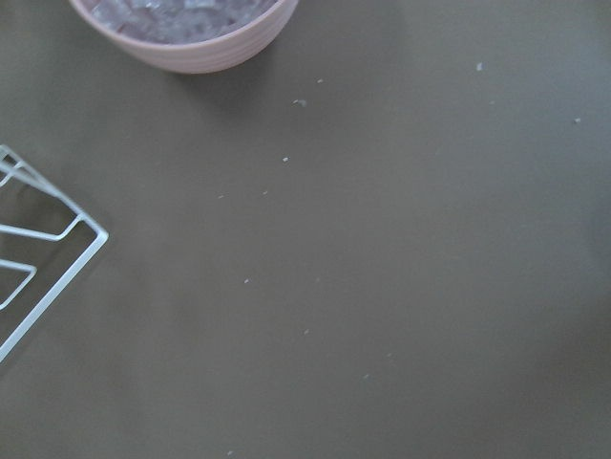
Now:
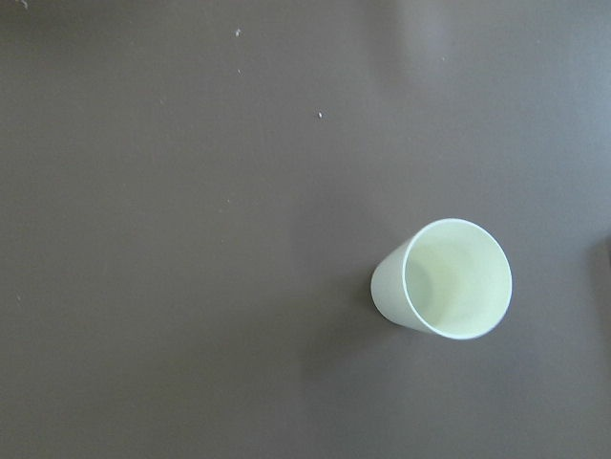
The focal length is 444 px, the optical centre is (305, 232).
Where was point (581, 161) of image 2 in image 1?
out of view
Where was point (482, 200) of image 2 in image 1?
out of view
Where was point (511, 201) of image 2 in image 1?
out of view
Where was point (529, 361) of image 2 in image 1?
out of view
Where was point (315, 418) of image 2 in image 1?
out of view
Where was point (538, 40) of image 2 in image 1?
out of view
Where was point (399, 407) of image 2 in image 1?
out of view
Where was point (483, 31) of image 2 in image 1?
out of view
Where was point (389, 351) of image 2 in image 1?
out of view
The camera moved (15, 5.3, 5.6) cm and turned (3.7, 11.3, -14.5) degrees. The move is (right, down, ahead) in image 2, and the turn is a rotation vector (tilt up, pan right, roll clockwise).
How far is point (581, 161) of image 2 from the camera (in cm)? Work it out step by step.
In image 1: out of view, so can't triangulate
Estimated depth ≈ 44.3 cm
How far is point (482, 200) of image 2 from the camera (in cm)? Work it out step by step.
In image 1: out of view, so can't triangulate
Estimated depth ≈ 40.6 cm
